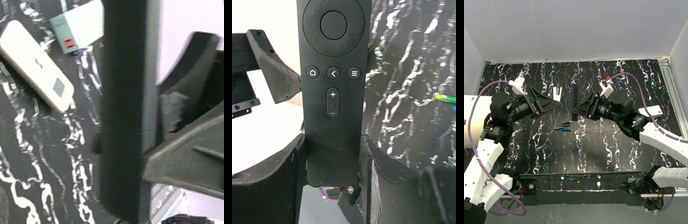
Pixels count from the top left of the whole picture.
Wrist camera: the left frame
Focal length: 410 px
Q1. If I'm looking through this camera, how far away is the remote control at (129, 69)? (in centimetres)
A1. 20

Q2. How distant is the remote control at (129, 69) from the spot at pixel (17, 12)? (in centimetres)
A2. 40

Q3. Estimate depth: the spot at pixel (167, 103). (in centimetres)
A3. 26

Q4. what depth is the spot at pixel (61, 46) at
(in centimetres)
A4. 63

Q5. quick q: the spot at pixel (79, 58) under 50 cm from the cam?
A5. No.

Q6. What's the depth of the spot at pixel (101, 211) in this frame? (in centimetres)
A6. 63

